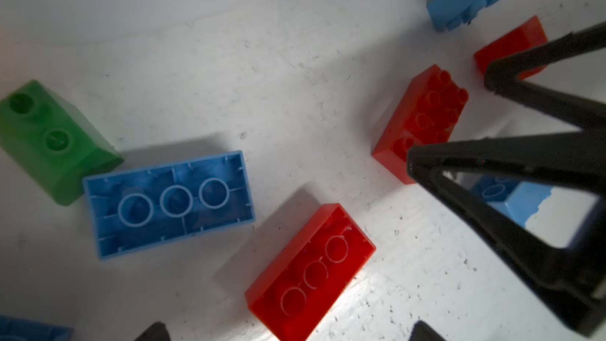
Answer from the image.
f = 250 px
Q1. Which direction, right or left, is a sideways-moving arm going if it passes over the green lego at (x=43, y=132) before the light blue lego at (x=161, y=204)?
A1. right

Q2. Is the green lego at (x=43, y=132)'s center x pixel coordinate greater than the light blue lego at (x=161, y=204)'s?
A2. no

